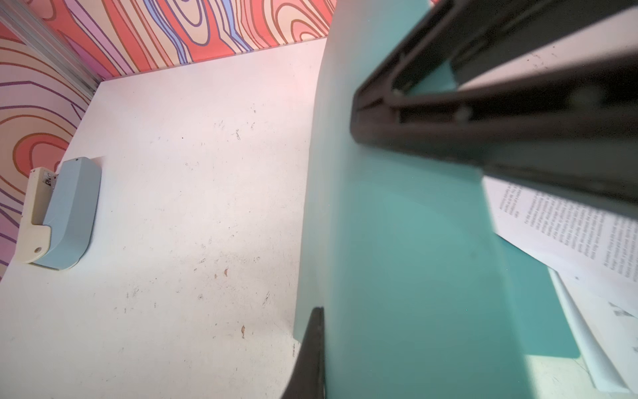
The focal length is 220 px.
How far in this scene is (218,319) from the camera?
0.778 feet

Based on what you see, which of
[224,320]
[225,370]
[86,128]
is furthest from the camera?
[86,128]

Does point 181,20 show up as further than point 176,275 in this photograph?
Yes

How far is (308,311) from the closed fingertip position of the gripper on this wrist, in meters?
0.137

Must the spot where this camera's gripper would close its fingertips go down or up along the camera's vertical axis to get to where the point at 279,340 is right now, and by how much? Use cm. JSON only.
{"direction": "down", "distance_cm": 8.4}

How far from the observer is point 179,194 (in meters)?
0.316

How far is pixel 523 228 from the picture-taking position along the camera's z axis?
0.244 m

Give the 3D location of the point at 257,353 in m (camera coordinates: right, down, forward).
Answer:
(-0.062, 0.145, 0.219)

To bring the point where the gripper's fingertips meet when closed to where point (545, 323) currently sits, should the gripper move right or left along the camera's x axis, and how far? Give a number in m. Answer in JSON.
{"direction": "right", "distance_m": 0.207}

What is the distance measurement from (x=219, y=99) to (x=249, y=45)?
166mm

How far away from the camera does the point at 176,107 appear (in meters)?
0.402

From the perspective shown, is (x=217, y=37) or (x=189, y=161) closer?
(x=189, y=161)

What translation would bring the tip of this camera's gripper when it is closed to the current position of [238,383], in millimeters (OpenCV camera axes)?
(-77, 115, 116)

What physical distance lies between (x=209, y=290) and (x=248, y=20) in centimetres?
46.9

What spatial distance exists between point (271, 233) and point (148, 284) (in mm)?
154

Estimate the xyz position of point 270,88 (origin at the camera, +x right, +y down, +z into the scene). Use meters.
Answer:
(-0.090, -0.179, 0.398)

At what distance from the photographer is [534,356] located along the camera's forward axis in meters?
0.196

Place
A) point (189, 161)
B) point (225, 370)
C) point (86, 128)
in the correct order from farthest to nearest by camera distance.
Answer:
point (86, 128) > point (189, 161) > point (225, 370)

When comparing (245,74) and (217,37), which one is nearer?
(245,74)

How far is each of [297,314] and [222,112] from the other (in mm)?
327

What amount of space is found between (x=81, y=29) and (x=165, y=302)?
1.730ft

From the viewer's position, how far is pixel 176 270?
0.266 metres

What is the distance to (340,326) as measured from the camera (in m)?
0.070

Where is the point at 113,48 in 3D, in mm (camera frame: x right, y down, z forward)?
(-426, -283, 457)

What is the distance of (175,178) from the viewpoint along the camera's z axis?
1.081ft

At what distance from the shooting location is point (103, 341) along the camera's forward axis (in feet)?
0.789

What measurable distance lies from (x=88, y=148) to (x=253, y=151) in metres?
0.297
